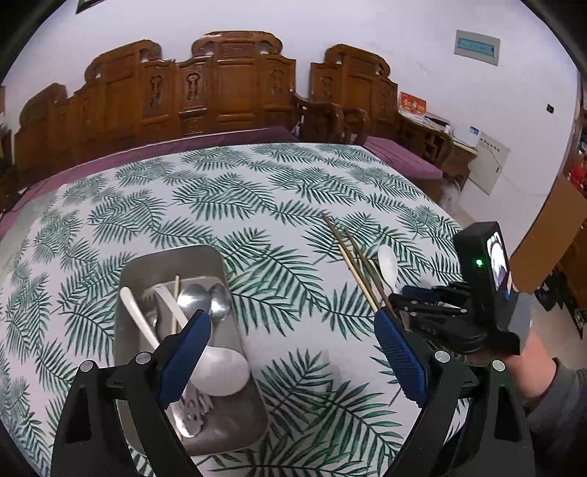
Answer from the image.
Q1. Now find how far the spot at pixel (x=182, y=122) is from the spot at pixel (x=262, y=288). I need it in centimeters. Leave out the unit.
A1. 119.4

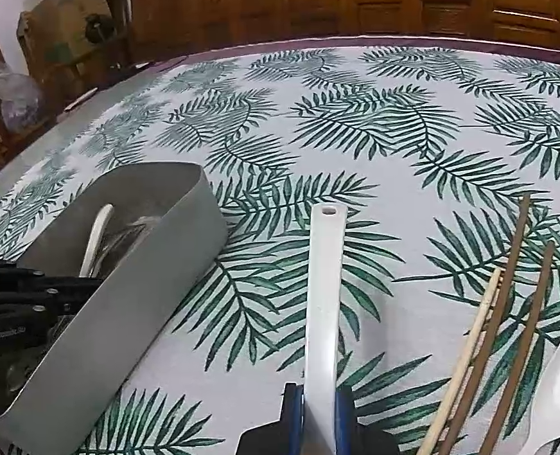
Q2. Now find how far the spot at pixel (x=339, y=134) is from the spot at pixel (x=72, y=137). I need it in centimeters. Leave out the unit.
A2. 57.0

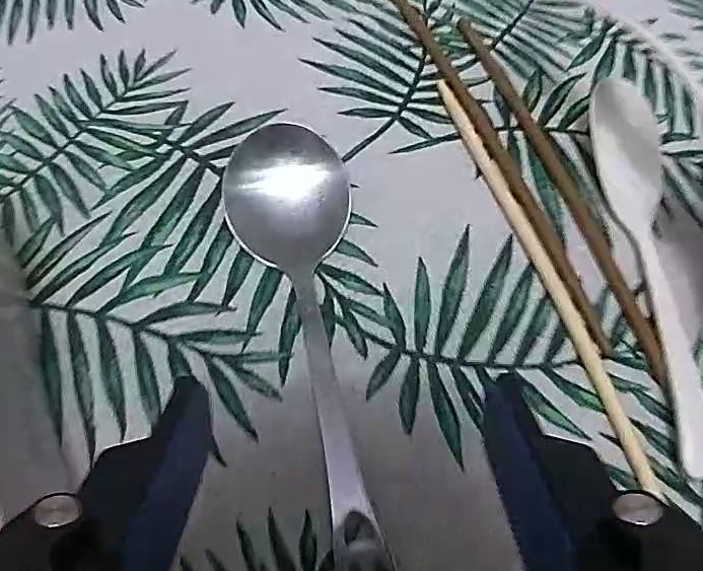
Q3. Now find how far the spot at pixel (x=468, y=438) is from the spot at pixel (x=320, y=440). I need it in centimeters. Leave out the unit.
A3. 4.4

